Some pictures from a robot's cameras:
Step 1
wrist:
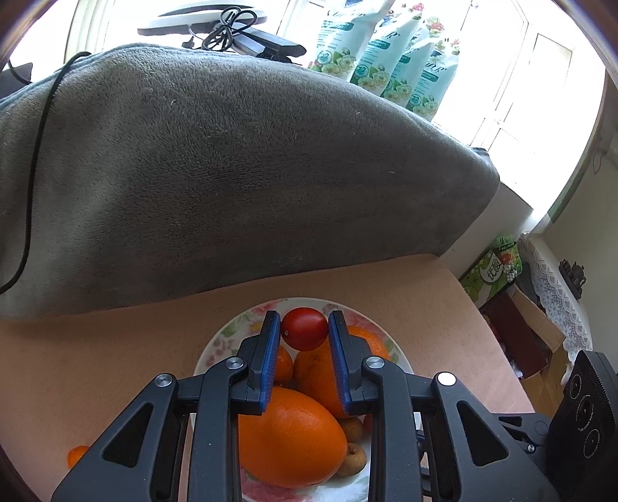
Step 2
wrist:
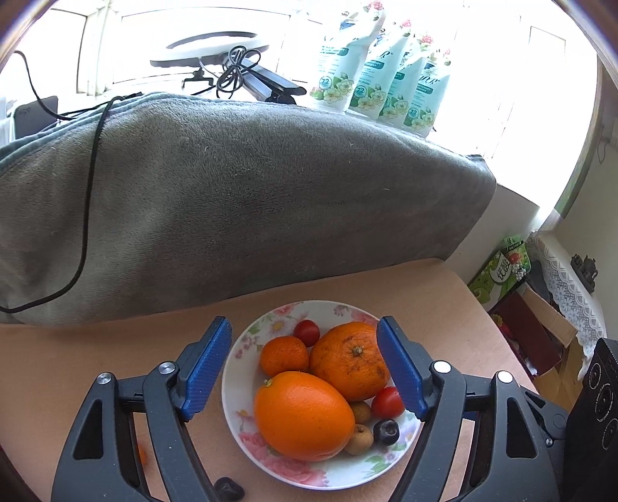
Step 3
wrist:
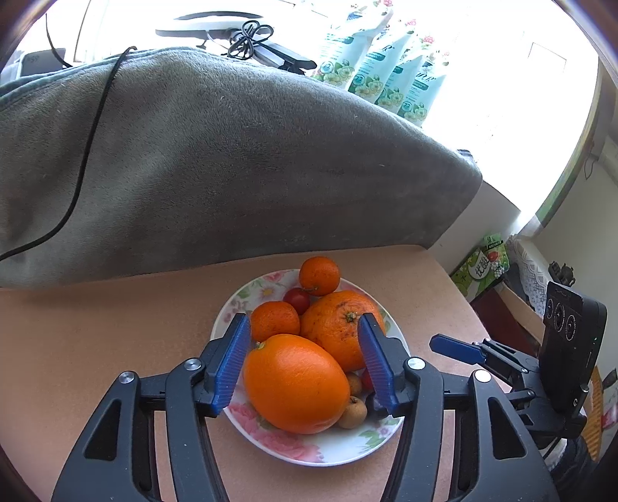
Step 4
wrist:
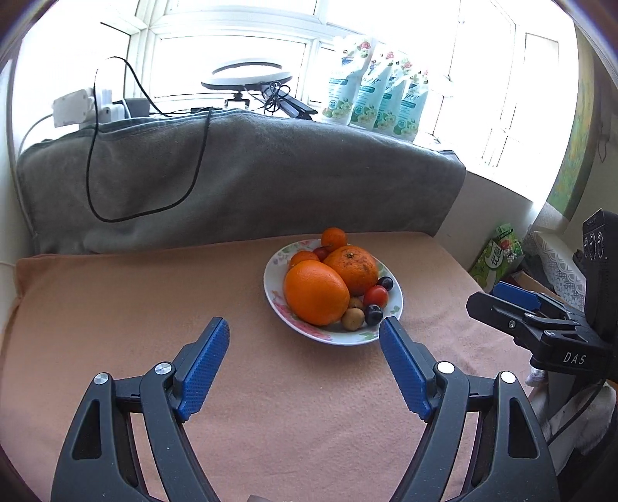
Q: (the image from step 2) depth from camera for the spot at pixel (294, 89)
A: Roughly 15.7 centimeters from the viewpoint.
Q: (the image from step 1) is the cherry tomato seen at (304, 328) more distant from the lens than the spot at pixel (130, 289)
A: No
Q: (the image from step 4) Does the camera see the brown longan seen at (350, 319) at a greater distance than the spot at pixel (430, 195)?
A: No
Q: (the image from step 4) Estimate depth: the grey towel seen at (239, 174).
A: Roughly 27.1 centimeters from the viewpoint.
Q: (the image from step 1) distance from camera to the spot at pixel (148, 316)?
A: It's roughly 16.3 centimeters from the lens.
